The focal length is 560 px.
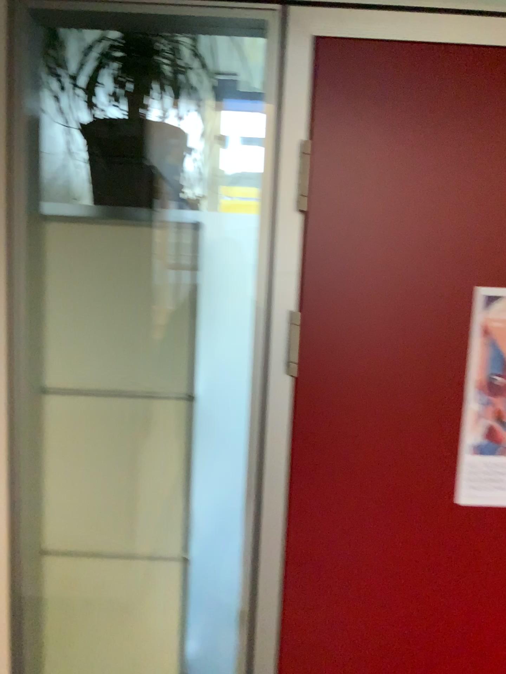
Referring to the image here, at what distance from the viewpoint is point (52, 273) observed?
1116 millimetres

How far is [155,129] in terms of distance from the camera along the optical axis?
4.10 feet

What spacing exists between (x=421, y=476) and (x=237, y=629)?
494 mm

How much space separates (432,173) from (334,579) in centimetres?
79

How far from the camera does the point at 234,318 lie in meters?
1.12

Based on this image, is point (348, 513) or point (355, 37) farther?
point (348, 513)

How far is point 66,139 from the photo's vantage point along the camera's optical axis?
50.0 inches

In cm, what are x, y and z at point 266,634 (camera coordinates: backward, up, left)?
(-110, -60, -3)

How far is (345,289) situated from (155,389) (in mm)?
443

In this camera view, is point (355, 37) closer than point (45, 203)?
Yes

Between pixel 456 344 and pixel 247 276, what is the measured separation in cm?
41

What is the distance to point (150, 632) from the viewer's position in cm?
122

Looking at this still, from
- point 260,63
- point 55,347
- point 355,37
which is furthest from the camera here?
point 55,347

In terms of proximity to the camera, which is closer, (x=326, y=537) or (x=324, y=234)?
(x=324, y=234)

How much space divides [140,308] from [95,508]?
1.44 feet

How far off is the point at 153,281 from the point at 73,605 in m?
0.73

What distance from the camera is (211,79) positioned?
4.24ft

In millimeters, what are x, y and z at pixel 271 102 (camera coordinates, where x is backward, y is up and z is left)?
(-1009, 410, -35)

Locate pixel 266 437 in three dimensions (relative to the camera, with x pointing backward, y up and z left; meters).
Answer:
(-1.08, -0.21, -0.03)

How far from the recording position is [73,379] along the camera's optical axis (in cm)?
115

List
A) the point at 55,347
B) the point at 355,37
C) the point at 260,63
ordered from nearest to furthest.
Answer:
1. the point at 355,37
2. the point at 260,63
3. the point at 55,347

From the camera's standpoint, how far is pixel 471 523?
3.53 ft

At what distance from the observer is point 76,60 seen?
1.26m
